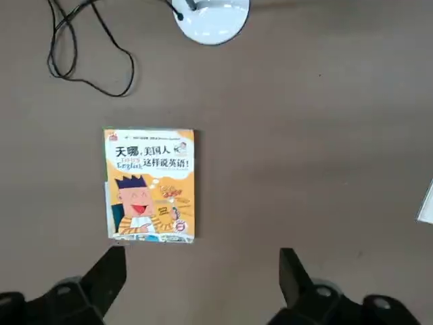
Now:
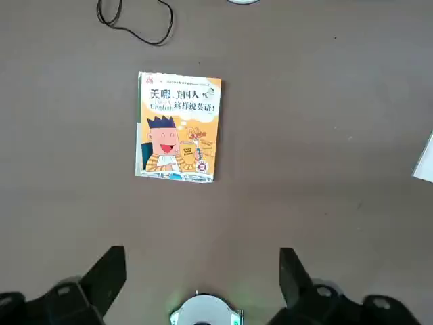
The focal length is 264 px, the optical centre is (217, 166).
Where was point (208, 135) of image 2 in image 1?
[183, 193]
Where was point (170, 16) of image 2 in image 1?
[130, 64]
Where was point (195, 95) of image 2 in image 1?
[165, 151]
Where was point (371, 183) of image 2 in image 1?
[371, 230]
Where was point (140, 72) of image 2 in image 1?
[103, 129]
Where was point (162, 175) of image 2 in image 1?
[137, 237]
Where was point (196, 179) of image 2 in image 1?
[175, 239]
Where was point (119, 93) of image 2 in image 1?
[82, 150]
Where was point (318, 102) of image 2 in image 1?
[305, 147]
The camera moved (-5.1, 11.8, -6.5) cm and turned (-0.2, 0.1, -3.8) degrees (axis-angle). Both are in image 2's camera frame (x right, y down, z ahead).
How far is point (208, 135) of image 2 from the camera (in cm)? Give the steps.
In image 1: (183, 193)
Lens distortion: small
Without the rotation = (183, 193) rotated by (0.2, -0.1, 3.8) degrees = (181, 190)
Parallax in y = 190 - 135 = 55 px
Pixels from centre = 190 - 166 = 24 px
Depth = (focal length * move down - pixels from centre * move ahead) / parallax = (264 * 11.8 - 24 * (-6.5)) / 55 = (3115.2 - (-156)) / 55 = 3271.2 / 55 = 59.5 cm
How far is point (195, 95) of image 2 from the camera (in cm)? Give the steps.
In image 1: (165, 151)
Lens distortion: small
Without the rotation = (165, 151) rotated by (0.2, -0.1, 3.8) degrees = (166, 147)
Parallax in y = 147 - 95 = 52 px
Pixels from centre = 147 - 166 = -19 px
Depth = (focal length * move down - pixels from centre * move ahead) / parallax = (264 * 11.8 - (-19) * (-6.5)) / 52 = (3115.2 - 123.5) / 52 = 2991.7 / 52 = 57.5 cm
